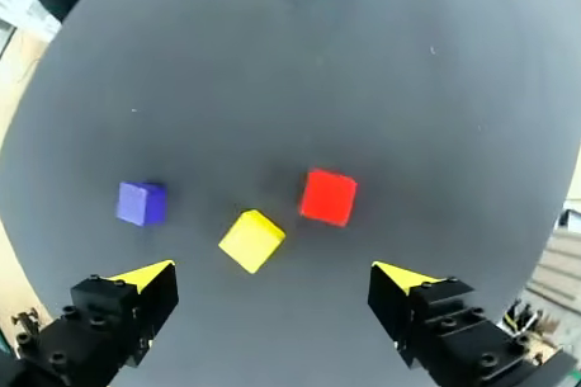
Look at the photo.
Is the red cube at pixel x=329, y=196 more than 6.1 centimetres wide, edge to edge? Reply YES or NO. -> NO
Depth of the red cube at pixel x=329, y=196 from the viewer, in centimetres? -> 16.4 centimetres
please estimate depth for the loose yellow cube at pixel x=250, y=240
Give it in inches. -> 6.7 inches
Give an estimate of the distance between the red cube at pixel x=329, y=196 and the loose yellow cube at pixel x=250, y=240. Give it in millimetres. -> 58 millimetres
